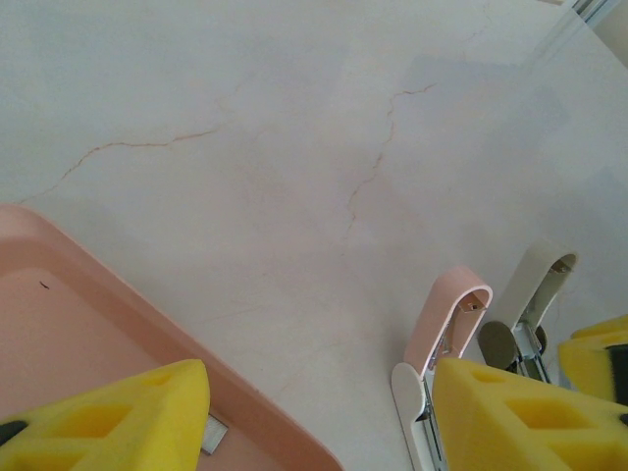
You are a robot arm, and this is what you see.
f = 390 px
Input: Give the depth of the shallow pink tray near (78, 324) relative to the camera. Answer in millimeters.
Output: Approximately 168 mm.
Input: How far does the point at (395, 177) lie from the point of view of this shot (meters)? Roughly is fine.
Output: It's 0.29 m away.
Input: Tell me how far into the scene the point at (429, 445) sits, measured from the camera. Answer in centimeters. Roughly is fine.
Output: 18 cm or so.
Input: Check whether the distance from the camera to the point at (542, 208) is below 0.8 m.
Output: yes
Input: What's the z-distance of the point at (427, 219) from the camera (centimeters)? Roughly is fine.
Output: I'd say 27 cm.
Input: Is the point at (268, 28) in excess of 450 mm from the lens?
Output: no
